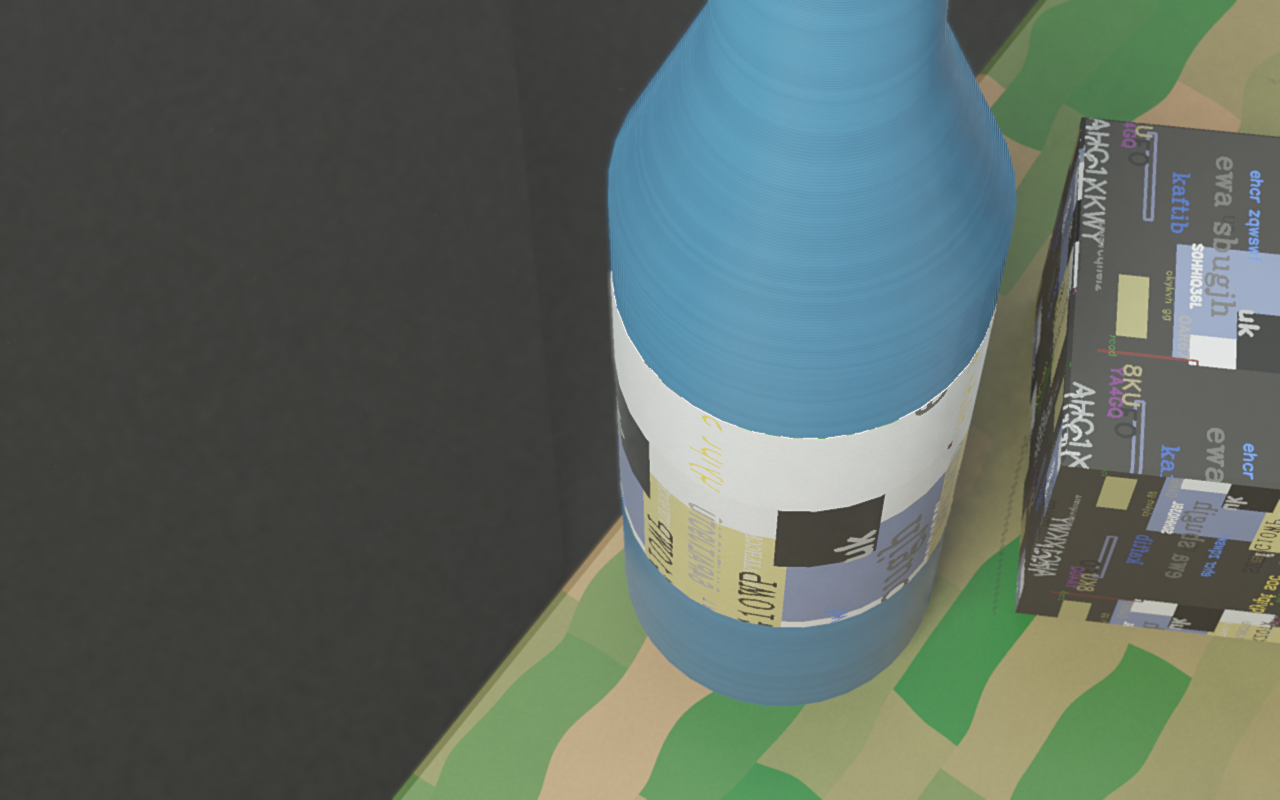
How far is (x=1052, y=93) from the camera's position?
0.552 meters

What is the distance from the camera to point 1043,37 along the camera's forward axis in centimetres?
55.8

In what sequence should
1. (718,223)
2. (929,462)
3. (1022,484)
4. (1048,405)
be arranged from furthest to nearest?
(1022,484) → (1048,405) → (929,462) → (718,223)

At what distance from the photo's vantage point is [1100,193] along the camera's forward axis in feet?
1.514

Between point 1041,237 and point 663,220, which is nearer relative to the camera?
point 663,220

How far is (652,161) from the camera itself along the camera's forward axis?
36.3 centimetres

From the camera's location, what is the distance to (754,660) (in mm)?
470

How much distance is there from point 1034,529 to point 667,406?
4.15 inches

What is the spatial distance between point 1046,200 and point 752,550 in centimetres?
14.7

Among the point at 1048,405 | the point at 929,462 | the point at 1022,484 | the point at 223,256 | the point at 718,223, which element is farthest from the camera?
the point at 223,256

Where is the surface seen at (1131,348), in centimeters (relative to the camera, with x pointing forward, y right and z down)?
(44.7, 8.5, -0.9)

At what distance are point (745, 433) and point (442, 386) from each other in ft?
2.297

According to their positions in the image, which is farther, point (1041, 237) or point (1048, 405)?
point (1041, 237)

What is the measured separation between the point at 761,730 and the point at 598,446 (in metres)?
0.937

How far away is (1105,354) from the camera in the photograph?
17.59 inches

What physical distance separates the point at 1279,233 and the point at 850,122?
0.148 metres

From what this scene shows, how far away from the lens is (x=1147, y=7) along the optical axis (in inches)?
22.10

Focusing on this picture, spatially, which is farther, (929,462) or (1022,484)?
(1022,484)

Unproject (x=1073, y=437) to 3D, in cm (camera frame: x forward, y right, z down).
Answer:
(44.0, 7.4, 0.6)

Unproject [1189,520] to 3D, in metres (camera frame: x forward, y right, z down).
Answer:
(0.451, 0.096, 0.021)

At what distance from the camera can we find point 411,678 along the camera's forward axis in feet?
4.149

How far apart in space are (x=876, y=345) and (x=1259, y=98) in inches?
8.54

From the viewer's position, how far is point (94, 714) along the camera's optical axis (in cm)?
96.5
